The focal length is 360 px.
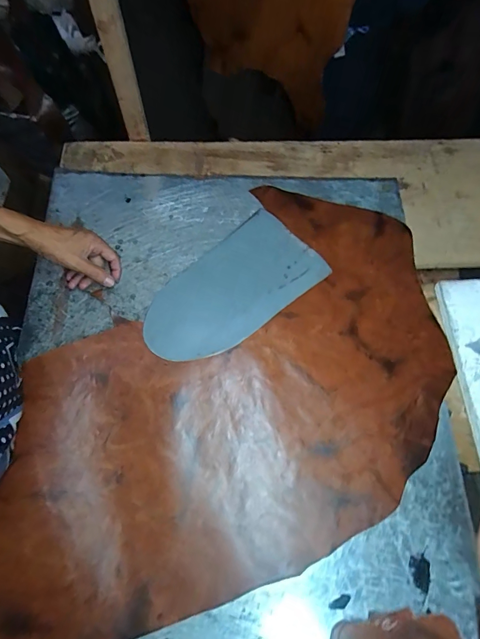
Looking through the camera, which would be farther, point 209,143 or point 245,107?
point 245,107

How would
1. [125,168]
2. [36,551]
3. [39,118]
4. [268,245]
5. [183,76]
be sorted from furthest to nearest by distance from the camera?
[183,76] → [39,118] → [125,168] → [268,245] → [36,551]

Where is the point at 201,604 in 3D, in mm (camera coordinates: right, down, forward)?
(-46, 339, 413)

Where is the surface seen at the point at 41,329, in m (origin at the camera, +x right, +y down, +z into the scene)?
(-0.301, 0.016, 0.540)

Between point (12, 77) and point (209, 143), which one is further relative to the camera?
point (12, 77)

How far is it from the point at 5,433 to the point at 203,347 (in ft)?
0.875

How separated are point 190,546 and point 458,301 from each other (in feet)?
1.766

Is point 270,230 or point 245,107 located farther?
point 245,107

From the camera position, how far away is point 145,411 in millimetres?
497

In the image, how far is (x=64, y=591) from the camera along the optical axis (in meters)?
0.404

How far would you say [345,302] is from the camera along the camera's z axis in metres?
0.578

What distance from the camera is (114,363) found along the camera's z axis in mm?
516

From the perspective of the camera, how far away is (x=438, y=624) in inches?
16.32

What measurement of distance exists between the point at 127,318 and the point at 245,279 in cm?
19.8

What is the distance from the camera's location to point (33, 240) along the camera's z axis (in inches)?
19.26

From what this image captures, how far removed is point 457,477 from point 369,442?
128 millimetres

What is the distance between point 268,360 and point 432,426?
254 mm

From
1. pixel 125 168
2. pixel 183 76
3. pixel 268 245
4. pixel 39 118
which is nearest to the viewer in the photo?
pixel 268 245

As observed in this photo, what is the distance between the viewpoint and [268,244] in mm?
613

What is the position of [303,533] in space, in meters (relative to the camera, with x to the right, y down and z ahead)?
(0.081, 0.274, 0.446)

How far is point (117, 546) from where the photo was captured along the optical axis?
1.403 ft

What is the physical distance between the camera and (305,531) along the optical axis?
1.468ft

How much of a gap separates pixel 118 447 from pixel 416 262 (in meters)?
0.555
